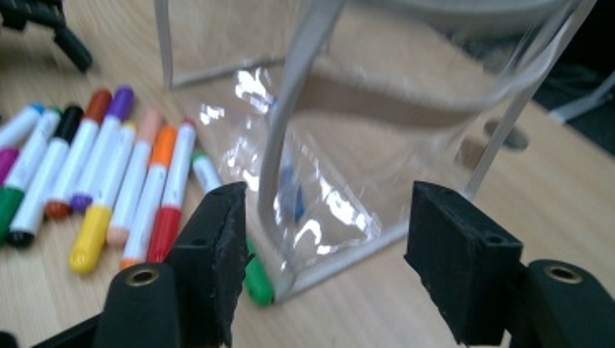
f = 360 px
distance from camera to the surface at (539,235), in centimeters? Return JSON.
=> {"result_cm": 31.8}
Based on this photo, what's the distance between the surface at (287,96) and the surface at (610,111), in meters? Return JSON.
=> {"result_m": 2.161}
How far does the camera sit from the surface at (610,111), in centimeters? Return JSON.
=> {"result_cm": 172.4}
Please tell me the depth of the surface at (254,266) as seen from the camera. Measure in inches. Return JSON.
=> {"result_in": 9.5}
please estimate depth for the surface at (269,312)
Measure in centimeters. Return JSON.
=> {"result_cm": 23.8}
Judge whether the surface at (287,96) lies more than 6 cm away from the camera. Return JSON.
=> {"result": true}
